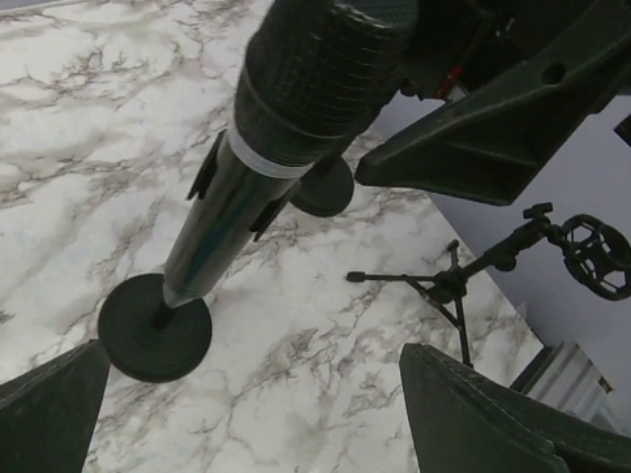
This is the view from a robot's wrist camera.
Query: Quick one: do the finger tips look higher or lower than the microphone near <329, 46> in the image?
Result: lower
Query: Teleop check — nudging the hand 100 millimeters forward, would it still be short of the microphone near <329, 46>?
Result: no
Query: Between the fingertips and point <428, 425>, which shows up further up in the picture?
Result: the fingertips
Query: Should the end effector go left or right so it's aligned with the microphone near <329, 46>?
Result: right
